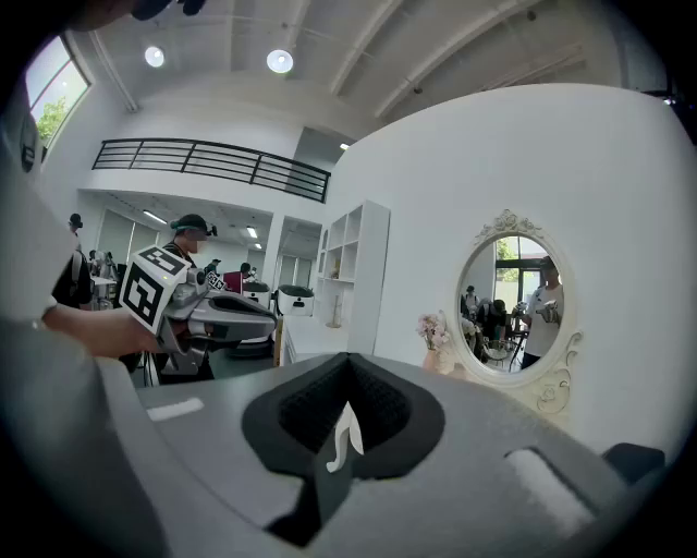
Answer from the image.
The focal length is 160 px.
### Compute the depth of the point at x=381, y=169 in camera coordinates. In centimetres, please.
146.3 centimetres

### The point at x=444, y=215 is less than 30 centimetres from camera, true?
no

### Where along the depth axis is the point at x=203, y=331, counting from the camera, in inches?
5.3 inches

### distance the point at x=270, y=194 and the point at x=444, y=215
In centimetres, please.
304.9 centimetres

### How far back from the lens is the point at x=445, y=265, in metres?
0.775 metres

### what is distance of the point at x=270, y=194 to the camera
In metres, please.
2.780 metres

